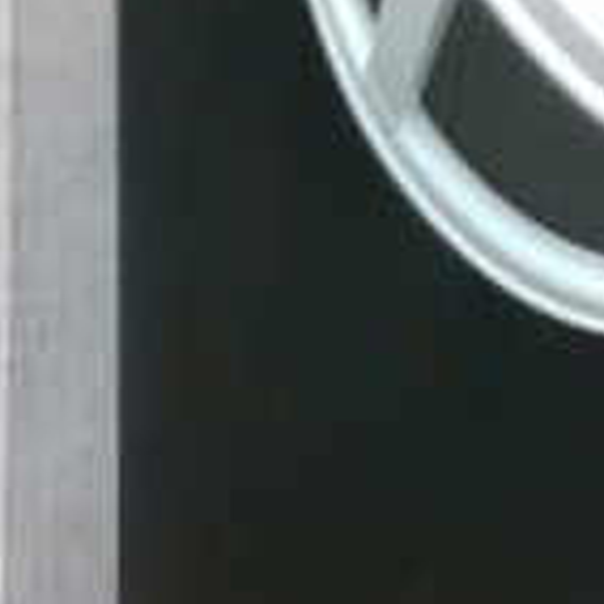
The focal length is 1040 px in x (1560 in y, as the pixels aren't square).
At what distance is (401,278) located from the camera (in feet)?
1.396

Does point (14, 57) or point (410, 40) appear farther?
point (14, 57)

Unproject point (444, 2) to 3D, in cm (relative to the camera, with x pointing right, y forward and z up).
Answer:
(4.3, 31.2, 6.0)

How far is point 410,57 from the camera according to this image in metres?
0.351

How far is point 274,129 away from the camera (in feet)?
1.410

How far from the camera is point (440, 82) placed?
41.8 centimetres

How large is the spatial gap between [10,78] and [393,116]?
153 millimetres

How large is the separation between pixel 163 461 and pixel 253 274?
0.198ft

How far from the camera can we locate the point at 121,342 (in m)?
0.418

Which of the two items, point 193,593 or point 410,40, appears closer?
point 410,40

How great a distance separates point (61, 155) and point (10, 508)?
0.094 metres

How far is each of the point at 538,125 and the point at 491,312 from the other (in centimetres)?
5.5

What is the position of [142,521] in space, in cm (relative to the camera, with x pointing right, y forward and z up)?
(-6.1, 41.1, -5.6)

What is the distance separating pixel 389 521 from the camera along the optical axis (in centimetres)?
41.6

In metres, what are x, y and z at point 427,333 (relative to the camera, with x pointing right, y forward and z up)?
(0.051, 0.424, -0.009)

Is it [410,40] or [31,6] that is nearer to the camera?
[410,40]

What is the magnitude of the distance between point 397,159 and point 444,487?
0.090 m

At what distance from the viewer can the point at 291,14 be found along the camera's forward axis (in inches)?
17.13

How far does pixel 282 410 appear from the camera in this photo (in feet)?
1.371

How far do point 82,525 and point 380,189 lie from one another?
0.147 m

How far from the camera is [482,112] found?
0.420 meters
